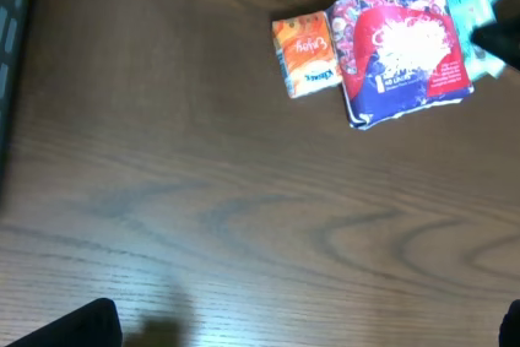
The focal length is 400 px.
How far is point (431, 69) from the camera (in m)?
0.397
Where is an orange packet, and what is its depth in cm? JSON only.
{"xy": [302, 33], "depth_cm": 39.0}
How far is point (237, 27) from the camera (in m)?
0.407
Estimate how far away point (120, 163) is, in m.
0.382
